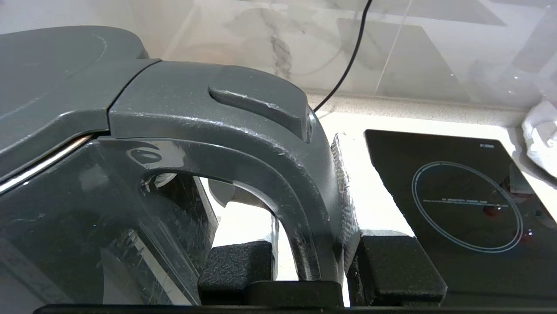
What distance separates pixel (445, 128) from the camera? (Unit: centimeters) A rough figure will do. Roughly 64 centimeters.
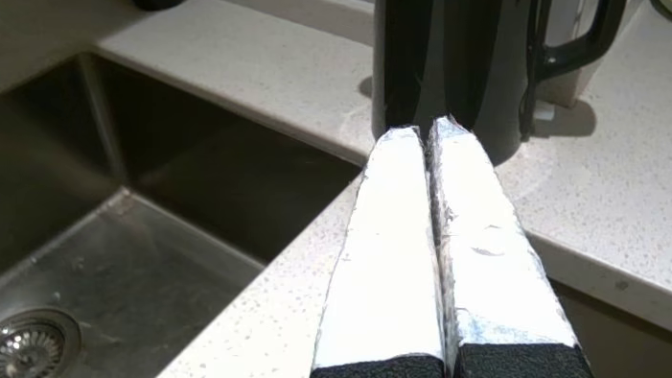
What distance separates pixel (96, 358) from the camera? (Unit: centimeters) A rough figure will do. Roughly 66 centimeters.
